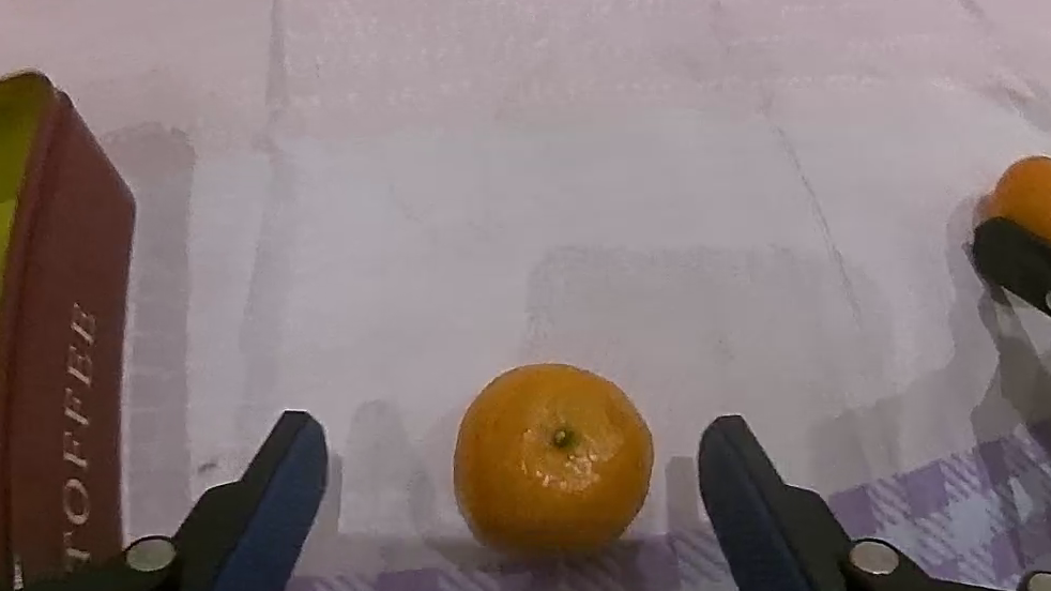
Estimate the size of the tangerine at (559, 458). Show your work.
Physical span ~ 3.8 cm
Endpoints: (455, 458), (652, 458)
Span in pixels = 652 - 455 = 197 px
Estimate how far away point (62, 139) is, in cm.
12.8
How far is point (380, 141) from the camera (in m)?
0.184
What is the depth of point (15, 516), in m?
0.086
